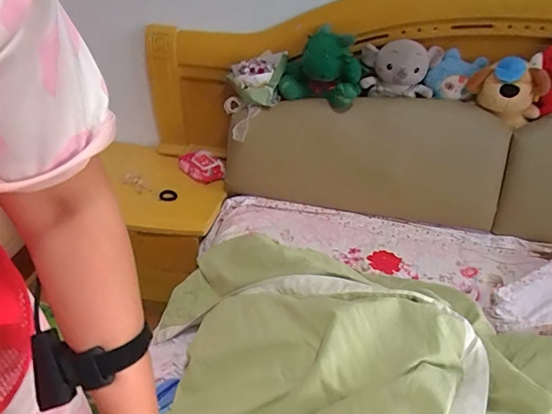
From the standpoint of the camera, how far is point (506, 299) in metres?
1.027

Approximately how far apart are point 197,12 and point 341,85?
1.466 ft

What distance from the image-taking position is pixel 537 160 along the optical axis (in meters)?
1.235

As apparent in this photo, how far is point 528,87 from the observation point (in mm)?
1143

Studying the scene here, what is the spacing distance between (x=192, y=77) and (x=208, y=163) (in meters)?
0.279

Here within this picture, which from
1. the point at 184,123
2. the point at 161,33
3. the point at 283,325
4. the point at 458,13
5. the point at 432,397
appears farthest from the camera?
the point at 184,123

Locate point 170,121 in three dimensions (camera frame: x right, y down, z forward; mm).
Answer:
(-360, -293, 1525)

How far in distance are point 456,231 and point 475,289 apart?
21.0 centimetres

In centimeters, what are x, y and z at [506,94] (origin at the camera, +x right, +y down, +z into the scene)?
(59.8, -29.2, 115.6)

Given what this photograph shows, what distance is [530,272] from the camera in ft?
3.674

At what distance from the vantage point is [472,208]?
1.471 m

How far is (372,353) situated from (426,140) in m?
0.917

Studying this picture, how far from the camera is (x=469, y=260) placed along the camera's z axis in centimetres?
119.6

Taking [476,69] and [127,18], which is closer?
[476,69]

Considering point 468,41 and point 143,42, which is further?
point 143,42

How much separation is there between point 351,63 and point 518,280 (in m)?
0.685

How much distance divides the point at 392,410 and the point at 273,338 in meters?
0.229

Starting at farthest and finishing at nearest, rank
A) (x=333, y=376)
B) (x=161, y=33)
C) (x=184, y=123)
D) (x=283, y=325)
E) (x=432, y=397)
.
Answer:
(x=184, y=123) > (x=161, y=33) > (x=283, y=325) > (x=333, y=376) > (x=432, y=397)

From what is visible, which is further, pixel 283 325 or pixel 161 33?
pixel 161 33

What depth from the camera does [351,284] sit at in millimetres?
777

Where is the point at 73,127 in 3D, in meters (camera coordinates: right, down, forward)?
(-0.149, -0.059, 0.329)

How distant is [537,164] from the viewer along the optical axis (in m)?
1.246

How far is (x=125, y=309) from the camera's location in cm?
39.1
